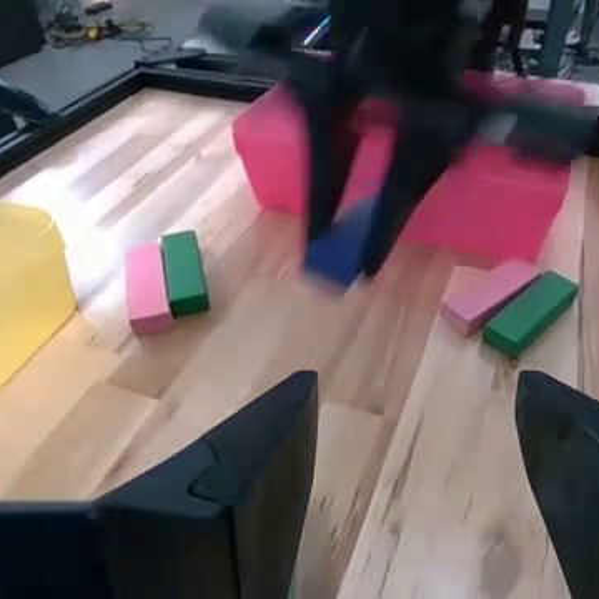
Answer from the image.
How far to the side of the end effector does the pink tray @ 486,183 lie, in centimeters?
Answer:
right by 6.3cm
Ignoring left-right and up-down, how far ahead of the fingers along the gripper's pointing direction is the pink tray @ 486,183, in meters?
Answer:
0.266m
